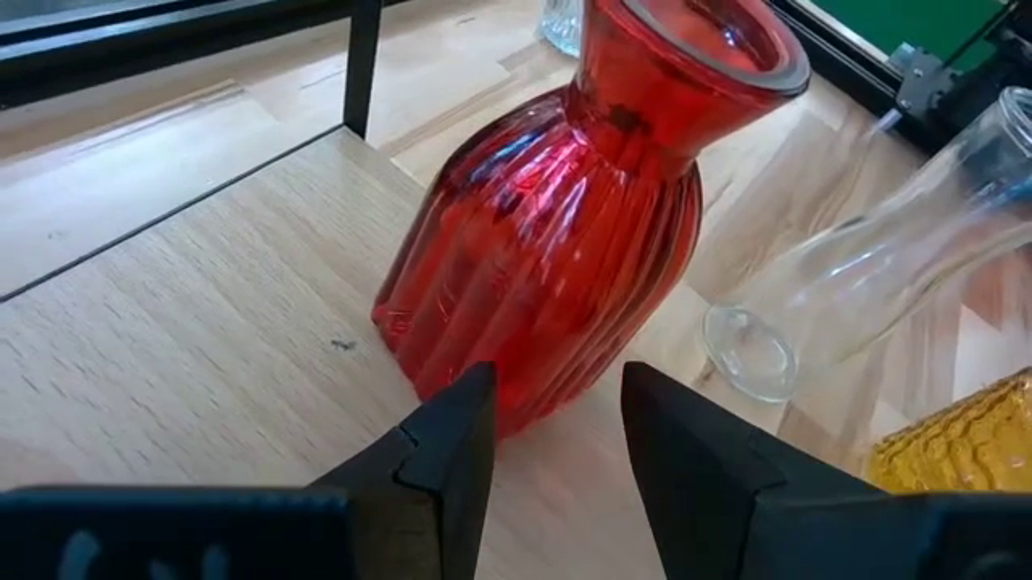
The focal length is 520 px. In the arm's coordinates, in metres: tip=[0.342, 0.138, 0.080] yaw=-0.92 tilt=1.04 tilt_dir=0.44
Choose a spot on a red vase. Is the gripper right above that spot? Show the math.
Red vase: at (550, 244)
Where the gripper would land: (501, 458)
Gap right in the picture ≈ -0.011 m (measured in the arm's xy plane; from this camera angle, the point appears right of the landing spot)
Gap up in the picture ≈ 0.021 m
Picture right, in the arm's axes = (cos(yaw), sin(yaw)) = (cos(-0.92), sin(-0.92)) = (0.606, -0.796)
Picture up, in the arm's axes = (-sin(yaw), cos(yaw)) = (0.796, 0.606)
Move = gap right · picture right + gap up · picture up = -0.011 · (0.606, -0.796) + 0.021 · (0.796, 0.606) = (0.010, 0.021) m
New position = tip + move = (0.342, 0.138) + (0.010, 0.021) = (0.352, 0.159) m
Distance to move = √(0.010² + 0.021²) = 0.023 m
Lined up (within 0.02 m)? 0.023 ≥ 0.02, so no
